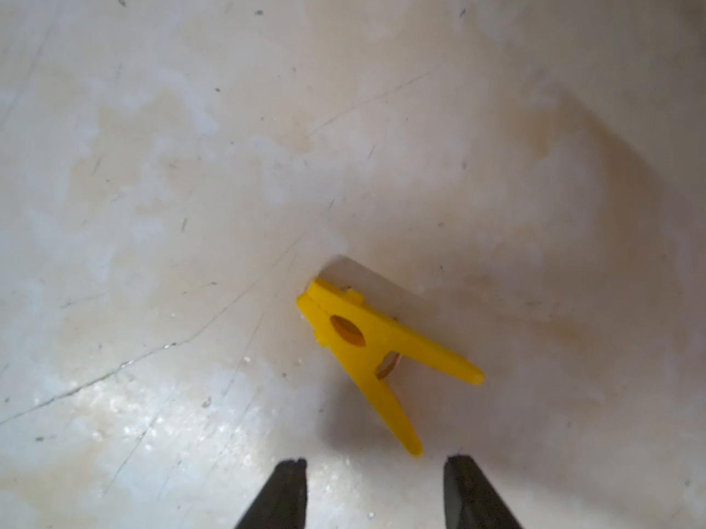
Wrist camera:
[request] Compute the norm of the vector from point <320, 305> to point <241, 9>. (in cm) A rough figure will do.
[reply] 8 cm
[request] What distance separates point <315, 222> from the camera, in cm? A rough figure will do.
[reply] 11 cm
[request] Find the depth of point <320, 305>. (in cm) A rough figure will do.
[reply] 10 cm
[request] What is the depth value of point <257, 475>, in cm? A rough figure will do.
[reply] 11 cm
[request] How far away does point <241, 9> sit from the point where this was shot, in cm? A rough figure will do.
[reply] 10 cm
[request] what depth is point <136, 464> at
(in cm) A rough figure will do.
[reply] 11 cm
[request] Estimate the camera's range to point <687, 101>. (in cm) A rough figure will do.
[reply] 11 cm
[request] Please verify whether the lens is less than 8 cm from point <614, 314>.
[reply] no
